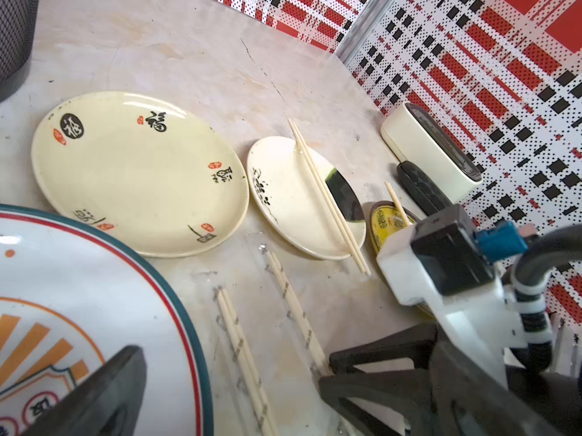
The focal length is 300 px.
Q1. Quick one: lateral offset from the jaws to the white plate at <137, 172>?
[A] 4.5 in to the left [B] 4.5 in to the right
A1. A

Q2. how far forward along the gripper's pointing direction is the white plate at <137, 172> relative to the finger tips
[A] 12.8 in [B] 5.9 in
A2. B

